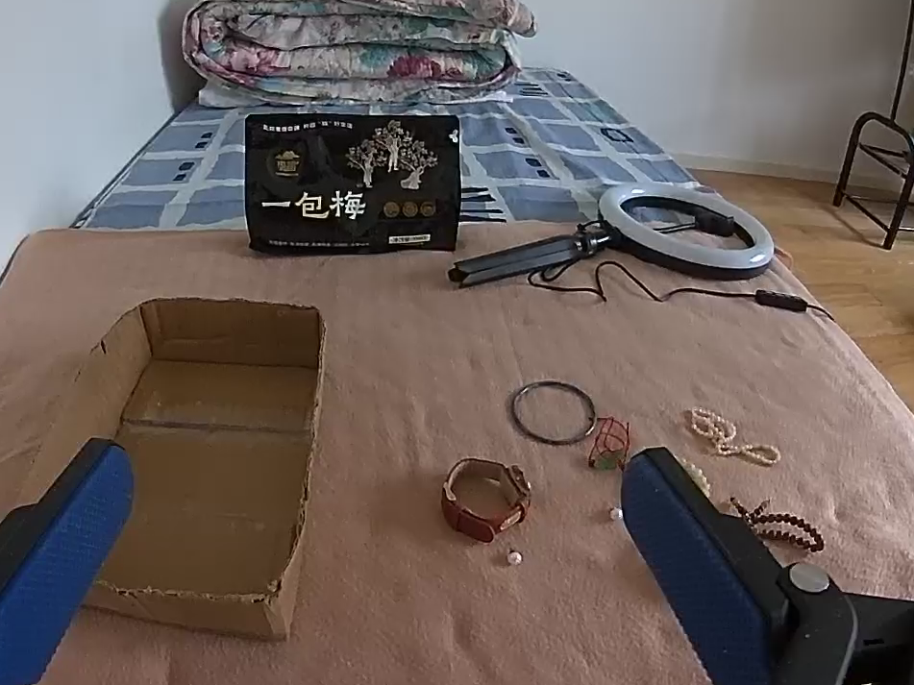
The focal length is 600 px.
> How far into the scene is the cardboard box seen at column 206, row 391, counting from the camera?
46.6 centimeters.
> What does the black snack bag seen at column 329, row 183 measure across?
14.8 centimeters.
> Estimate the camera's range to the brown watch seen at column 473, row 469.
39.5 centimeters.
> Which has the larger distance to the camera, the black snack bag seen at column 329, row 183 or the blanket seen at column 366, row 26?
The blanket.
